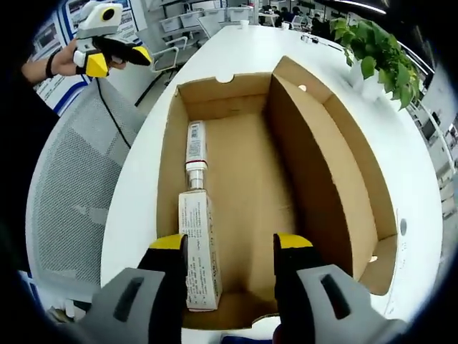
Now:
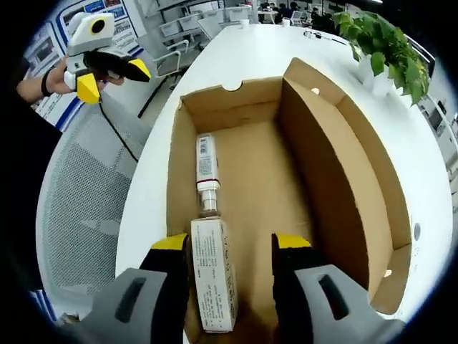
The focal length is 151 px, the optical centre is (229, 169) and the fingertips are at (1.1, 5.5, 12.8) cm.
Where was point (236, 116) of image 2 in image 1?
[227, 107]
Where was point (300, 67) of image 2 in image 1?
[289, 65]
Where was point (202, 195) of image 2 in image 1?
[190, 175]
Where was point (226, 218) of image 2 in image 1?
[212, 197]
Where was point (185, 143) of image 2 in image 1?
[178, 128]
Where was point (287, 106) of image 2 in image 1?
[274, 100]
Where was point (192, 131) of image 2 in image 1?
[185, 118]
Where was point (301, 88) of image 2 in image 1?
[289, 84]
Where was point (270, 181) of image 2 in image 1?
[255, 167]
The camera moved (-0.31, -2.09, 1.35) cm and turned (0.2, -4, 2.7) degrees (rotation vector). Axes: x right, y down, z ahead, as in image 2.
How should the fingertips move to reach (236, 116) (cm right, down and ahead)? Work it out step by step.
Same point in image 1: (227, 107)
Lens distortion: small
Without the rotation = (227, 107) rotated by (-0.2, 4, -2.7) degrees = (235, 107)
Shift in y = 107 - 116 = -9 px, too small to triangulate
Depth by eye: about 23.1 cm
Right of the camera: about 1.1 cm
Down from the camera: about -8.4 cm
Offset = (right, down, depth) - fingertips = (1.1, -8.4, 23.1) - (1.1, 5.5, 12.8) = (0.0, -13.9, 10.3) cm
If I closed now, would that point be between the fingertips? no
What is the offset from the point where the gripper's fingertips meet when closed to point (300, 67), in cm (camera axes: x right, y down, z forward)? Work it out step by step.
Same point in image 1: (289, 65)
Lens distortion: too large to triangulate
Depth by eye: about 16.4 cm
Right of the camera: about 10.3 cm
Down from the camera: about -14.7 cm
Offset = (right, down, depth) - fingertips = (10.3, -14.7, 16.4) - (1.1, 5.5, 12.8) = (9.2, -20.2, 3.6) cm
If I closed now, would that point be between the fingertips? no
